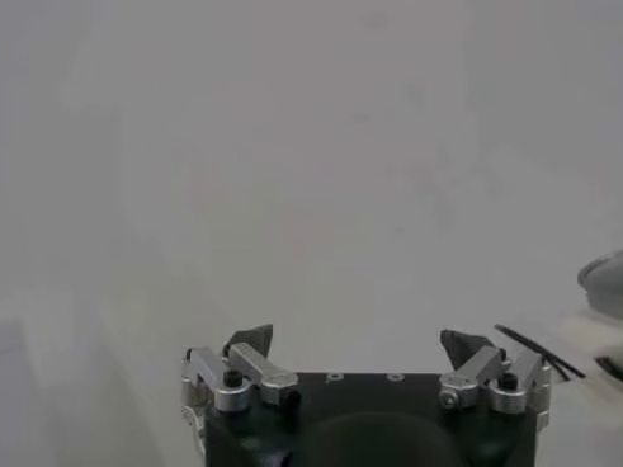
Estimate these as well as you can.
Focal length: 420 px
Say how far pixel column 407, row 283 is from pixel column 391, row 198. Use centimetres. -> 13.6
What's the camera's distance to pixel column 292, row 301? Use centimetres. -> 67.6
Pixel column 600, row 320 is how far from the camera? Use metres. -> 0.333
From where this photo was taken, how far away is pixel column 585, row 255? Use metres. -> 0.614
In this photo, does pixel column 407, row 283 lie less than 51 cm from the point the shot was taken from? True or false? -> False.
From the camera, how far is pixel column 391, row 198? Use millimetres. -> 646
